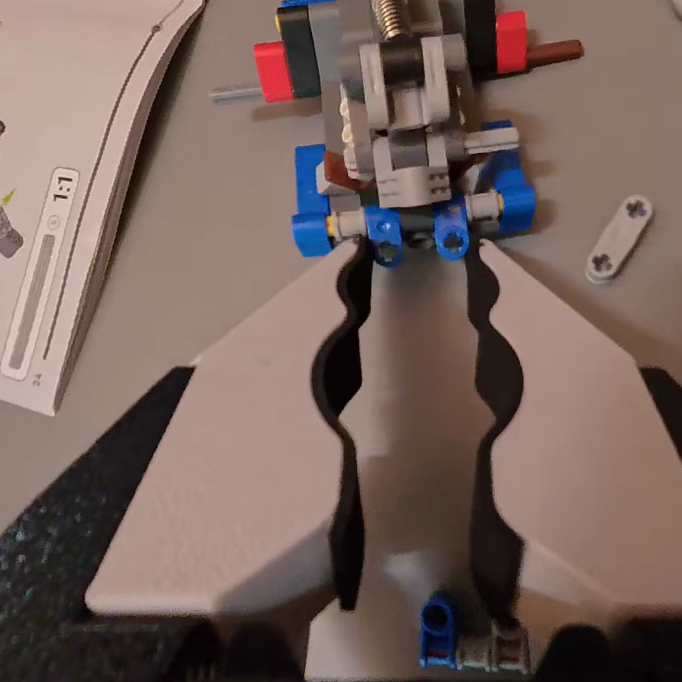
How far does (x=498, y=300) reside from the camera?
0.355ft

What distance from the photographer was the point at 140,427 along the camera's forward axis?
0.090 m

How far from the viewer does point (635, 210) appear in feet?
0.485

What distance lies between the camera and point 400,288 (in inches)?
6.52

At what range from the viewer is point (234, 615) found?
0.066 metres

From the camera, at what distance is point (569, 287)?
0.498ft

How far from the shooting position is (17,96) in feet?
0.667

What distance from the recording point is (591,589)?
0.063 m
